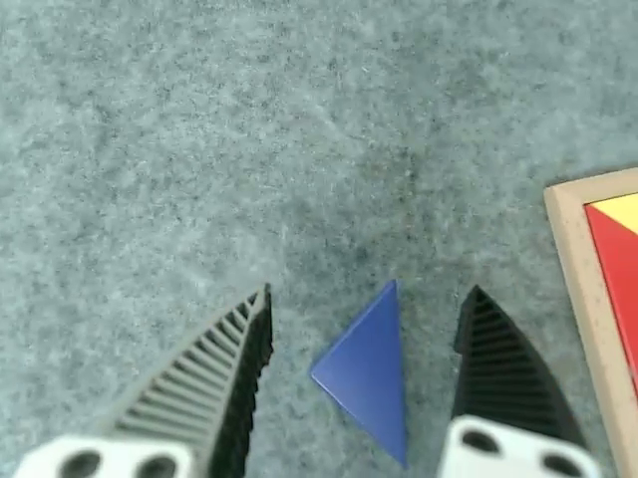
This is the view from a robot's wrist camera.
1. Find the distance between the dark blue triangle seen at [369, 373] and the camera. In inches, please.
Approximately 6.5 in
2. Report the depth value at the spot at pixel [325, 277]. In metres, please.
Approximately 0.177 m
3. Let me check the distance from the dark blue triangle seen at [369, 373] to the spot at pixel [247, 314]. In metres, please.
Approximately 0.072 m
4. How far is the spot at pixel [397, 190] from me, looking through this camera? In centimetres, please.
Approximately 18.3 cm
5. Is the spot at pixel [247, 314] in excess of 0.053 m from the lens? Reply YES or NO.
YES
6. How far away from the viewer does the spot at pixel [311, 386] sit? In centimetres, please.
Approximately 17.3 cm
